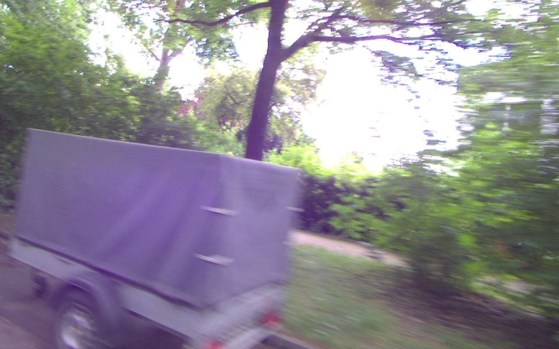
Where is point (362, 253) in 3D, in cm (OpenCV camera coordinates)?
(174, 162, 861)

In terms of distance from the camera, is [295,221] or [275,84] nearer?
[295,221]

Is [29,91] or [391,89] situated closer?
[29,91]

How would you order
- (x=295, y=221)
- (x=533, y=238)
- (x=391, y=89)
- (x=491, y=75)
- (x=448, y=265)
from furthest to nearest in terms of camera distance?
(x=391, y=89), (x=448, y=265), (x=533, y=238), (x=491, y=75), (x=295, y=221)

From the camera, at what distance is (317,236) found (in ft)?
33.0

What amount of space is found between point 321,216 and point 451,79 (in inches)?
331

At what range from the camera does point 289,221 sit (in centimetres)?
316

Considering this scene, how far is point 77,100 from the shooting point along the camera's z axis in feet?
24.4

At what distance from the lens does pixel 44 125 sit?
7658 mm

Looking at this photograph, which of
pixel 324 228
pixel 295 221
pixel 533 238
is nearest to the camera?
pixel 295 221

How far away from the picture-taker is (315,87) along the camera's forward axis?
60.4ft

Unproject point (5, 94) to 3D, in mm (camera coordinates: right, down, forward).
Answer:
(-4734, -1333, 6410)

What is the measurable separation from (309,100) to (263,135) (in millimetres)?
10873

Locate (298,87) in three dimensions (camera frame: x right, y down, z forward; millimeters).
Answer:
(789, -3657, 17239)

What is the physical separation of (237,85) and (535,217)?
549 inches

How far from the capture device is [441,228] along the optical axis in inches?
245

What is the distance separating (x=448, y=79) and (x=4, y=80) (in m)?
7.37

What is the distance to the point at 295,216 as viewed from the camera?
3296 millimetres

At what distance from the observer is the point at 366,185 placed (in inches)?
422

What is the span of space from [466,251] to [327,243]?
4243 millimetres

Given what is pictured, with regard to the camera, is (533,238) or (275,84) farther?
(275,84)

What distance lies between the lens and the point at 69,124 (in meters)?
8.04

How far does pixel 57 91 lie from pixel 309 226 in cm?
743
